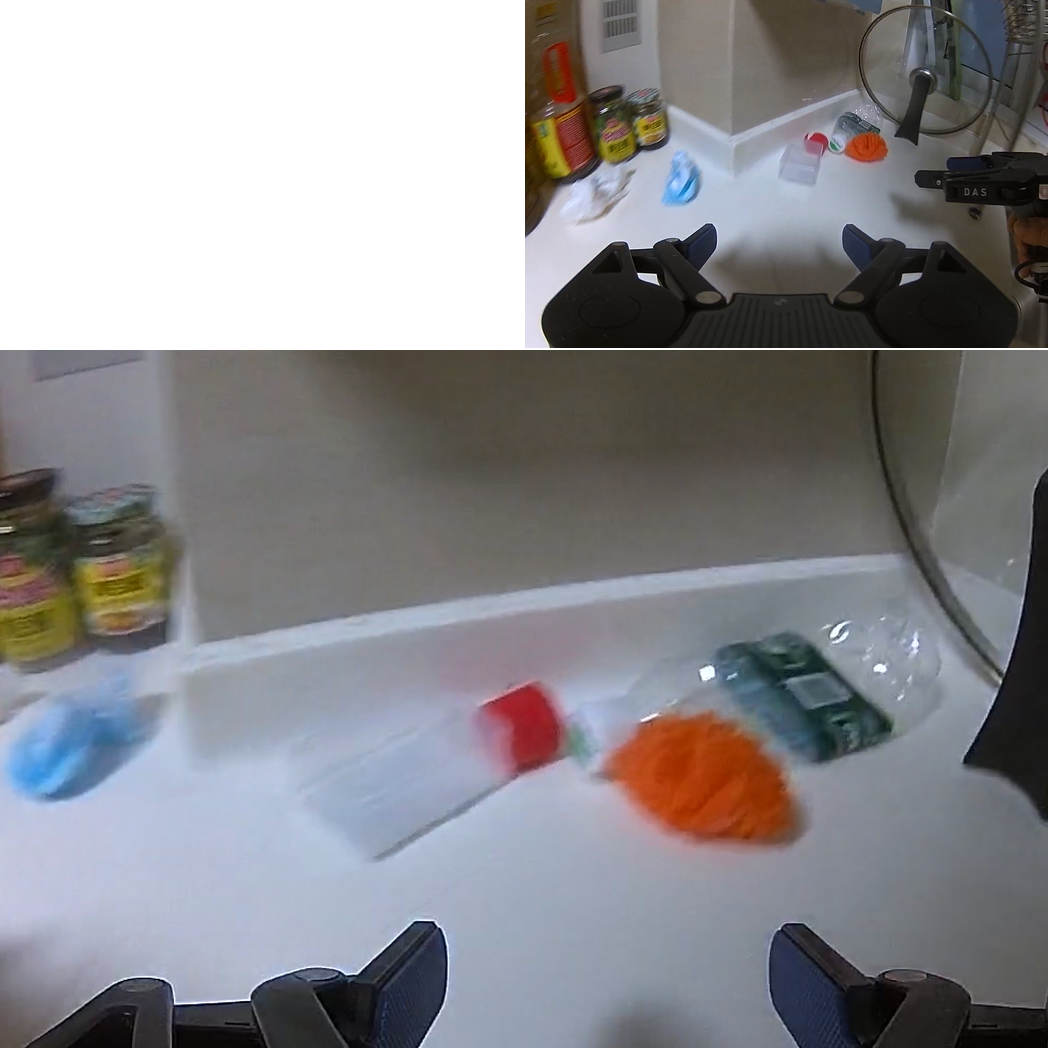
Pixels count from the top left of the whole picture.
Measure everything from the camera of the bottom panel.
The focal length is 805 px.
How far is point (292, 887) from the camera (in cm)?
29.1
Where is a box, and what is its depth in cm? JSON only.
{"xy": [397, 784], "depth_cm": 34.9}
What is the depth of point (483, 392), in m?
0.332
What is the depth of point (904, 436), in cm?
43.6
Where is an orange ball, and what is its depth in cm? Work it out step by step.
Pixel: (707, 784)
Edges: (667, 831), (757, 740)
Span in the image = √((757 − 667)² + (831 − 740)²) = 128 px
Physical span ≈ 5.2 cm
Depth = focal length × physical span ÷ span in the image = 805 × 5.2 ÷ 128 = 32.7 cm
